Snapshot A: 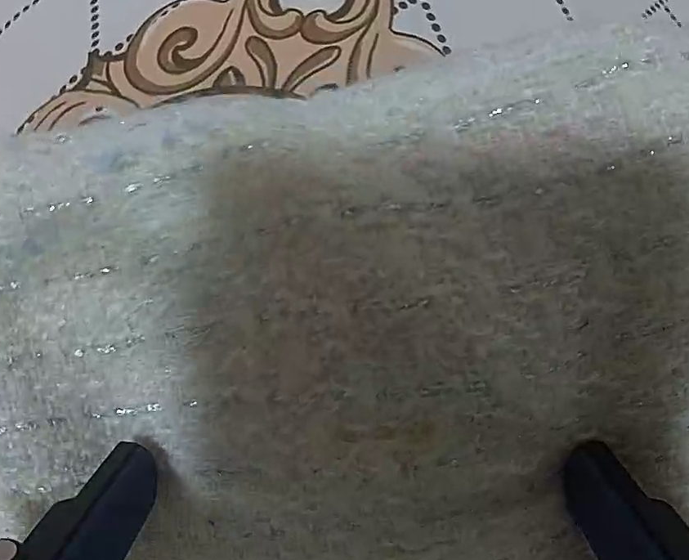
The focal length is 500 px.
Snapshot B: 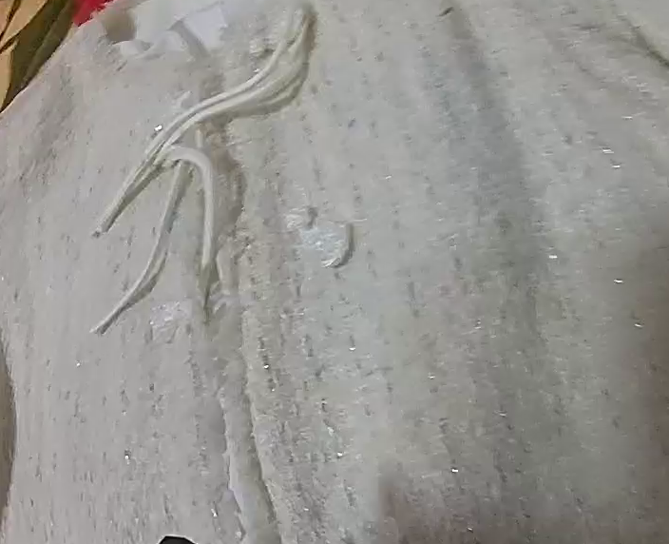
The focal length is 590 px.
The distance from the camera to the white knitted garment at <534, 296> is 14.3 cm.
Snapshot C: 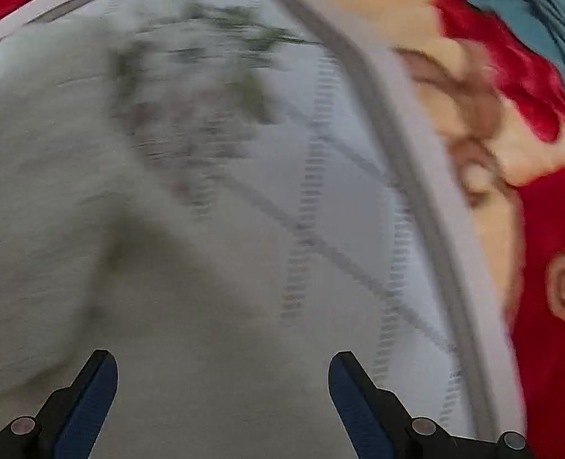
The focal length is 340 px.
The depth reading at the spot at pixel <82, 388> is 7.4 cm.
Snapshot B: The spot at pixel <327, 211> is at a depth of 18.6 cm.
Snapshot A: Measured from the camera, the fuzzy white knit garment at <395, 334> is 10.0 cm away.
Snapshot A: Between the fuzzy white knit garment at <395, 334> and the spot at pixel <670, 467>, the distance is 7.8 cm.
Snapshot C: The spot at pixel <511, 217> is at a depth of 15.8 cm.
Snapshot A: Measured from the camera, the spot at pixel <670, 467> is 9.7 cm away.
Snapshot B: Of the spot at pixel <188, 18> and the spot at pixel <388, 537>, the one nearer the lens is the spot at pixel <388, 537>.
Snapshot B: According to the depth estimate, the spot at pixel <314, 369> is 17.1 cm from the camera.
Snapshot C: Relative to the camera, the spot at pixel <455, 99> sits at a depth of 17.0 cm.
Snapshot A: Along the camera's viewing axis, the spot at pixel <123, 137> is 10.8 cm out.
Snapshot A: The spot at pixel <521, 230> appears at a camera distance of 10.3 cm.
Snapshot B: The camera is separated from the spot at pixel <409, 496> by 14.2 cm.
